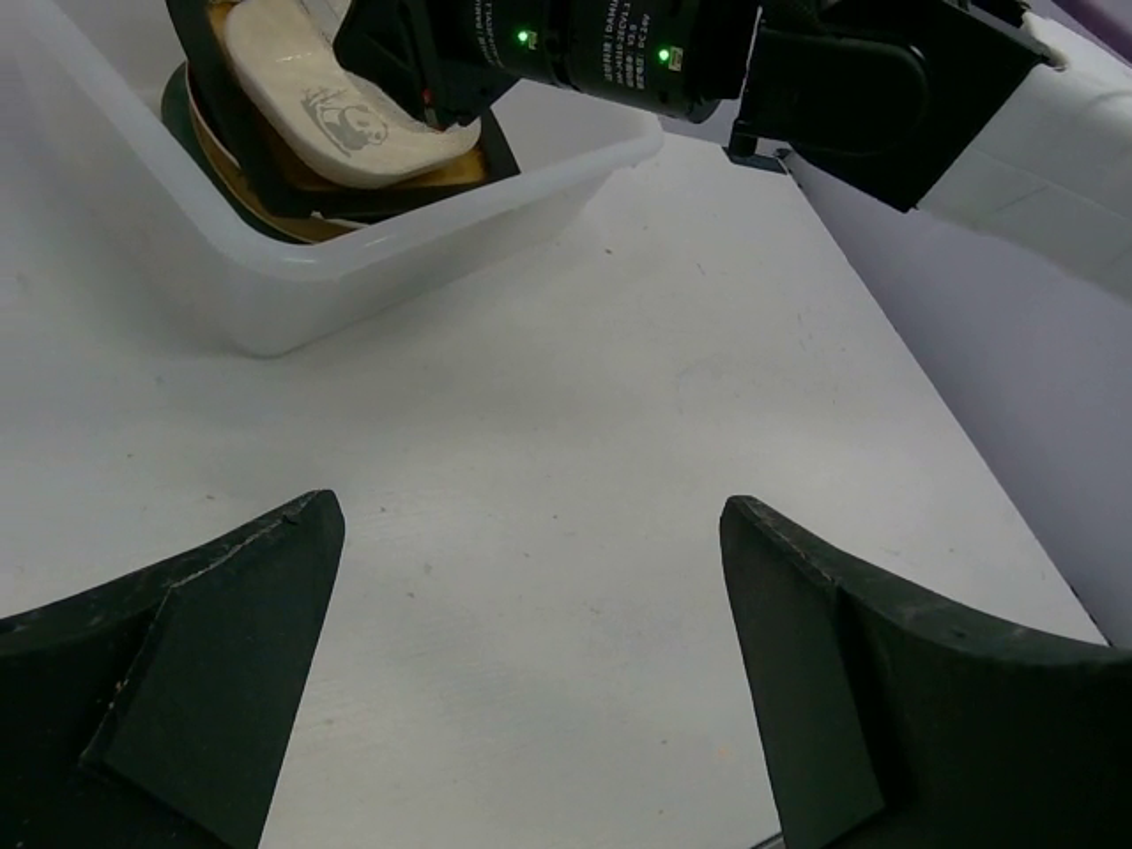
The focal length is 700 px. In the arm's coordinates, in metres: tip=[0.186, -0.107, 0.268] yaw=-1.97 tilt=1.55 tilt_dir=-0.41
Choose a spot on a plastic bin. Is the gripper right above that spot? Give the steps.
Plastic bin: pixel (96, 61)
Spot straight below the gripper: (309, 758)
Gap right in the image ≈ -0.187 m
Gap up in the image ≈ 0.266 m
Image right, in the arm's axes = (cos(yaw), sin(yaw)) = (cos(-1.97), sin(-1.97)) = (-0.389, -0.921)
Image up, in the arm's axes = (-sin(yaw), cos(yaw)) = (0.921, -0.389)
Move = gap right × image right + gap up × image up = -0.187 × (-0.389, -0.921) + 0.266 × (0.921, -0.389) = (0.318, 0.069) m
New position = tip + move = (0.186, -0.107) + (0.318, 0.069) = (0.504, -0.038) m
Distance to move = √(0.318² + 0.069²) = 0.325 m
Lined up (within 0.02 m)? 0.325 ≥ 0.02, so no
